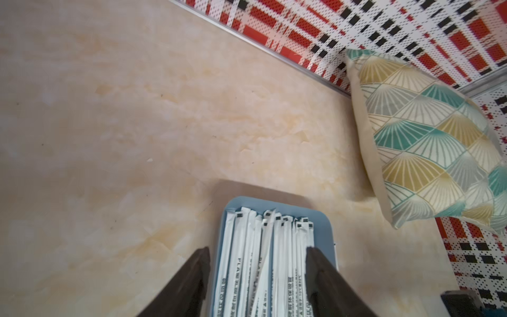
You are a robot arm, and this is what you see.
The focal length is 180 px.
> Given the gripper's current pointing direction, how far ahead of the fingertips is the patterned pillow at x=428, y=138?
0.254 meters
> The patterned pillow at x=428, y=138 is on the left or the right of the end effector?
right
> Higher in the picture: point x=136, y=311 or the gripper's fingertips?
the gripper's fingertips
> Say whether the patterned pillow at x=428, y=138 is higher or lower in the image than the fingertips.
higher
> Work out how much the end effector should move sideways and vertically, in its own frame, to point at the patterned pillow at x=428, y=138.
right by 0.330 meters, down by 0.035 meters
